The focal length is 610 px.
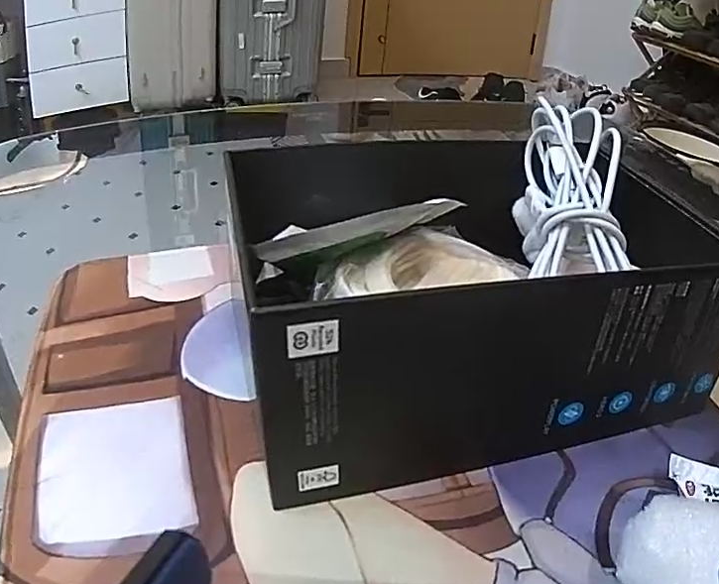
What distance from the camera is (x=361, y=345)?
0.15 m

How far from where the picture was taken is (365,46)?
2.49 metres

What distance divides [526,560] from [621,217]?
0.543 feet

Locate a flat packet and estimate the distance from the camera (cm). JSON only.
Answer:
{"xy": [361, 228], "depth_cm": 20.0}

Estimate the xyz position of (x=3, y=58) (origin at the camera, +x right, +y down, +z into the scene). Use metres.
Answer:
(-1.232, -0.807, 1.704)

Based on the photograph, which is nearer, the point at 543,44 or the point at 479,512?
the point at 479,512

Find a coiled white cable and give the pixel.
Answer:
(571, 194)

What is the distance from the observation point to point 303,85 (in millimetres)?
2023

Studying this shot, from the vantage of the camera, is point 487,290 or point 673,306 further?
point 673,306

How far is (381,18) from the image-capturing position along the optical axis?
7.971 ft

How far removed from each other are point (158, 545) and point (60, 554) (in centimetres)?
9.4

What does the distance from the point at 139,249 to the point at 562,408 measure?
247mm

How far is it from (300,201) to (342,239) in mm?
62

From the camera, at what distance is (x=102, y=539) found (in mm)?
169

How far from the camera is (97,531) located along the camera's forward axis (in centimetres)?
17.2

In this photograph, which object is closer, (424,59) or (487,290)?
(487,290)

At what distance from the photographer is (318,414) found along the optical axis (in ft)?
0.54

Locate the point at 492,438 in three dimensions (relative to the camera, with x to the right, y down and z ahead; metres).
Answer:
(0.043, 0.048, 0.191)

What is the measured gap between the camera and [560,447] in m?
0.21
